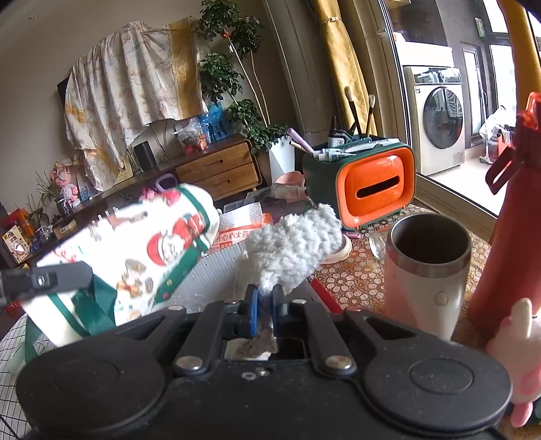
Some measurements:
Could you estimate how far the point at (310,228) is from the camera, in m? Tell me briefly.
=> Its depth is about 0.16 meters.
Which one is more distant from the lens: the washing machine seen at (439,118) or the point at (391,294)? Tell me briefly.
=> Looks like the washing machine seen at (439,118).
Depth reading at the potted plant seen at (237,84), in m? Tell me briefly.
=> The depth is 1.43 meters.
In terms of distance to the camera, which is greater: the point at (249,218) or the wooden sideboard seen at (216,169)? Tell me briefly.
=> Probably the wooden sideboard seen at (216,169).
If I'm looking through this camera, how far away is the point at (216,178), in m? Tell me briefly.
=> Roughly 1.57 meters from the viewpoint.
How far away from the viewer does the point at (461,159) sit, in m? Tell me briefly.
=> 1.53 meters.
